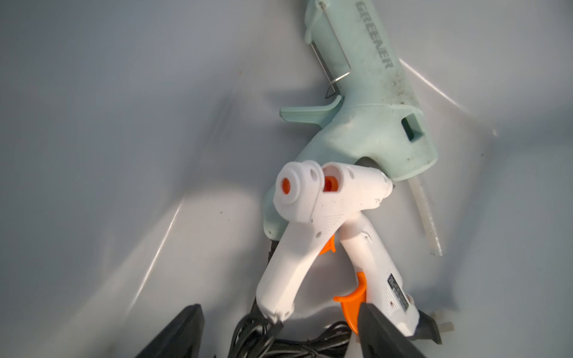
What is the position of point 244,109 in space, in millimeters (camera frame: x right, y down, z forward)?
(-29, -59, 152)

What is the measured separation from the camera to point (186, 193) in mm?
155

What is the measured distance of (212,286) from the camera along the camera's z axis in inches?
6.32

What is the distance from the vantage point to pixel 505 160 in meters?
0.181

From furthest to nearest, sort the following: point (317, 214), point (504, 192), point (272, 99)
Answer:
point (504, 192)
point (272, 99)
point (317, 214)

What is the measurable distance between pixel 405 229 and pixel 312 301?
105 millimetres

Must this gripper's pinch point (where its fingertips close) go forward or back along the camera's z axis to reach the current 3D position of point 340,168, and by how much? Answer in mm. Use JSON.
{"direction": "forward", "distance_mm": 20}

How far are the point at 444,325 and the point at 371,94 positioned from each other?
0.199 metres

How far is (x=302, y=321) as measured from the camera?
0.571 feet

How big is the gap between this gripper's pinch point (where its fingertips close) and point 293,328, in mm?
98

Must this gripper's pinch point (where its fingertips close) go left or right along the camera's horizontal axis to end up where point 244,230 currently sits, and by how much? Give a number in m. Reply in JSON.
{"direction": "left", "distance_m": 0.031}

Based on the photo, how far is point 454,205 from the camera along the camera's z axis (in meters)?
0.190

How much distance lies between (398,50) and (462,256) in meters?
0.180

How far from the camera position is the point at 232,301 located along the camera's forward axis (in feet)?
0.536

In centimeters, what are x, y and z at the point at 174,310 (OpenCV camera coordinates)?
(-8.5, 8.5, 15.6)

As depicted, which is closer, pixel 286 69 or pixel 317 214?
pixel 317 214

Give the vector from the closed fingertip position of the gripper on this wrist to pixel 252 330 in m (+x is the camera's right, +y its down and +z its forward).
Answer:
(-0.020, 0.035, 0.038)

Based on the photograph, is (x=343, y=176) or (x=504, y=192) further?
(x=504, y=192)

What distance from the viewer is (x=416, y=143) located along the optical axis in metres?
0.135

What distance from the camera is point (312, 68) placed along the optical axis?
15.5 cm

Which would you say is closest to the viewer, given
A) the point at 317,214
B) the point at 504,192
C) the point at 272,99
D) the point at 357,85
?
the point at 317,214

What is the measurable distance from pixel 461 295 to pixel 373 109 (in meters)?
0.175

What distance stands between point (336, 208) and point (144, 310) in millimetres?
158

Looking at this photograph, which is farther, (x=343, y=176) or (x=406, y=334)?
(x=406, y=334)

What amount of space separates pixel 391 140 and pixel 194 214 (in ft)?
0.497

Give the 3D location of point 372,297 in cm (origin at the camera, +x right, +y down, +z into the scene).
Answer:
(6.7, 7.3, 14.9)

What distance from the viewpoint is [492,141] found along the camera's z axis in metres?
0.183
